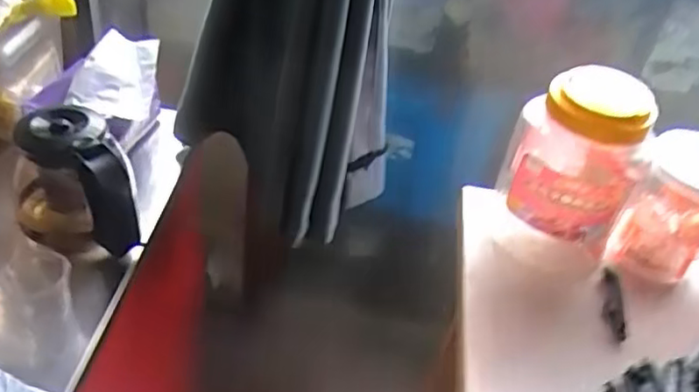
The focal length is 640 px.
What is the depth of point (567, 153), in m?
0.500
